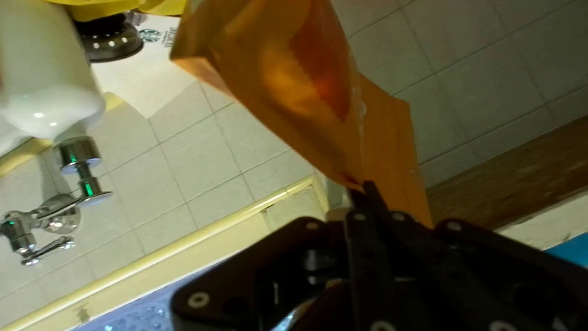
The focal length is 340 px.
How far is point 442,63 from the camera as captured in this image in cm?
49.1

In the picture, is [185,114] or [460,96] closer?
[460,96]

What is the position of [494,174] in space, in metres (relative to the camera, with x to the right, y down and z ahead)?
(0.224, 0.008, 0.381)

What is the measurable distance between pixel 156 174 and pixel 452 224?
538 millimetres

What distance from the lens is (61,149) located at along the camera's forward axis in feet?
0.880

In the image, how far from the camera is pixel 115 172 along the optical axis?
58.5cm

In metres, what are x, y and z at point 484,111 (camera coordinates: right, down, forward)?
(0.270, -0.080, 0.483)

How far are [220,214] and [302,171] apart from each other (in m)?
0.153

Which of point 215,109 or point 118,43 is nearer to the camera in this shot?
point 118,43

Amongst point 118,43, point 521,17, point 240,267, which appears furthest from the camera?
point 521,17

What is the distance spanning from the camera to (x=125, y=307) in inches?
23.18

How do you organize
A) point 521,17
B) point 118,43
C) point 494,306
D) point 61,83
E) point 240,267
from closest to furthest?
1. point 494,306
2. point 240,267
3. point 61,83
4. point 118,43
5. point 521,17

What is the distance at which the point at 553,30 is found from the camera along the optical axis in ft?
1.541

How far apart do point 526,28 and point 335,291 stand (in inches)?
21.42

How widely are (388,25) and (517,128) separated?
0.235m

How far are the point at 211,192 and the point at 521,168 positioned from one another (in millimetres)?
427

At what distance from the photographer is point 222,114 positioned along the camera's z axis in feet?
1.811

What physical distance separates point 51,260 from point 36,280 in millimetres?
50

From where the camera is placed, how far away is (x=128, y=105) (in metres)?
0.579

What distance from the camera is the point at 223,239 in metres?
0.551

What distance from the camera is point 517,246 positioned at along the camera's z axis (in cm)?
10.9

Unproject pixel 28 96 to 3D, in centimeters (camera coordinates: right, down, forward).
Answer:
(-19.8, -5.2, 24.9)

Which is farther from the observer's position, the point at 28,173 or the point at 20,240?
the point at 28,173
